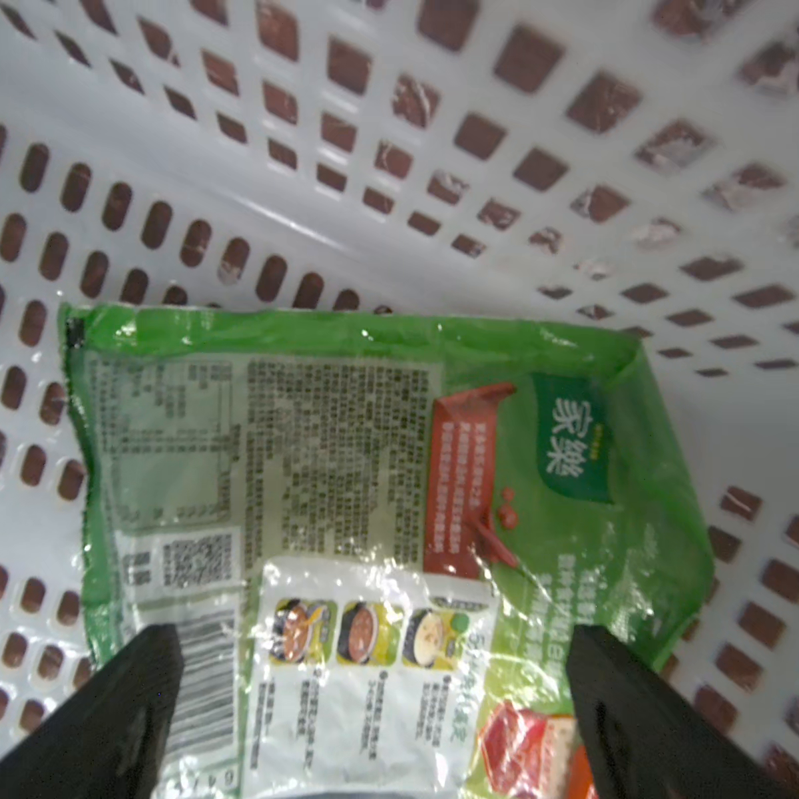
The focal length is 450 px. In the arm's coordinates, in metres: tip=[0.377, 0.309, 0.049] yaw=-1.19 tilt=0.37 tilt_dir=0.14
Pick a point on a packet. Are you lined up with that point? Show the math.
Packet: at (379, 495)
Where the gripper would land: (365, 594)
Error right in the image ≈ 0.002 m
Error up in the image ≈ 0.025 m
Image right, in the arm's axes = (cos(yaw), sin(yaw)) = (cos(-1.19), sin(-1.19)) = (0.372, -0.928)
Image up, in the arm's axes = (-sin(yaw), cos(yaw)) = (0.928, 0.372)
Move = error right × image right + error up × image up = 0.002 × (0.372, -0.928) + 0.025 × (0.928, 0.372) = (0.024, 0.007) m
Target = tip + move = (0.377, 0.309) + (0.024, 0.007) = (0.401, 0.316) m
Distance to move = √(0.024² + 0.007²) = 0.025 m
Lined up (within 0.02 m)? 0.025 ≥ 0.02, so no
